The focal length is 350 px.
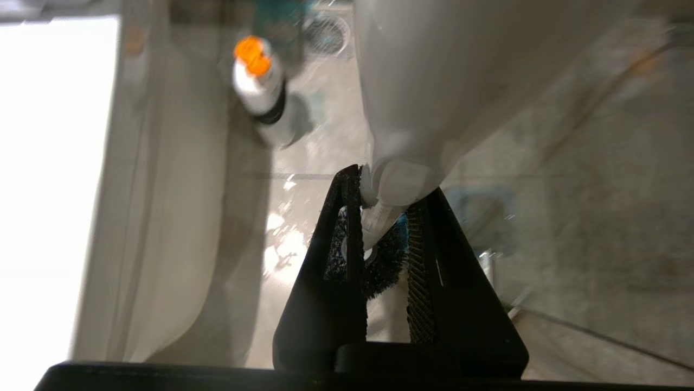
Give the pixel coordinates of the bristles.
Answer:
(382,260)

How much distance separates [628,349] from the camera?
615mm

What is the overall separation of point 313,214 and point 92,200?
1.382ft

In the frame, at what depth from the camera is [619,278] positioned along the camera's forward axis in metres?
0.63

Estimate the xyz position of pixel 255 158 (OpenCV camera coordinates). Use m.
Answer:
(-0.178, -0.070, 0.657)

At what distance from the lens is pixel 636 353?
614mm

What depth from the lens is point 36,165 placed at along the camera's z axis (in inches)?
9.56

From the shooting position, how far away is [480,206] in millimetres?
644

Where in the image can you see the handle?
[401,108]

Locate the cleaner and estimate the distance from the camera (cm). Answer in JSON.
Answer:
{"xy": [259, 93], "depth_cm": 45.0}

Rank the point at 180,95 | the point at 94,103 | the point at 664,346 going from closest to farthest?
the point at 94,103
the point at 180,95
the point at 664,346

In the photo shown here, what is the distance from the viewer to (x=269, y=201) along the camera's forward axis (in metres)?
0.65

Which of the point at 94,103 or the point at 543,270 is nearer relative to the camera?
the point at 94,103

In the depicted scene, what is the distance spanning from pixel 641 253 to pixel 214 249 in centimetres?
77.8

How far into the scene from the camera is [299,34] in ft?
2.29

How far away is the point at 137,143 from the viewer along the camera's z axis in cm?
27.7

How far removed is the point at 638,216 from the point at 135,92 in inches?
31.94

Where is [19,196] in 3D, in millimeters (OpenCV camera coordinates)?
(-231, 1, 241)

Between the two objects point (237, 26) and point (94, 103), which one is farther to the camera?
point (237, 26)

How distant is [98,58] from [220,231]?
0.42 metres
